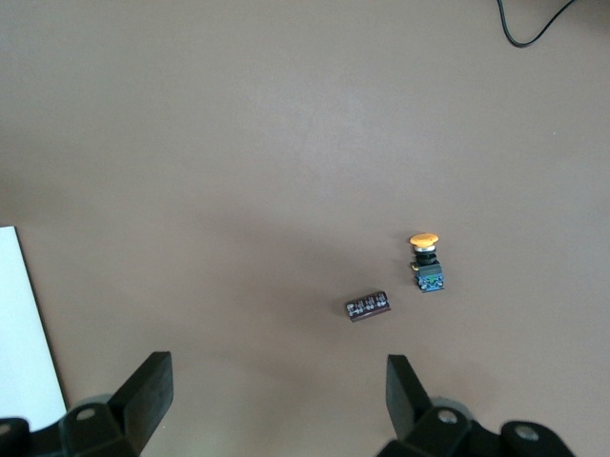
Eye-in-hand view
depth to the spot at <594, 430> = 58 cm
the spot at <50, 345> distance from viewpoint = 61 cm
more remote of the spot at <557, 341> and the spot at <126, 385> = the spot at <557, 341>
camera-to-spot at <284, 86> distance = 53 cm
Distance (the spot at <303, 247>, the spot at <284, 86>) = 24 cm
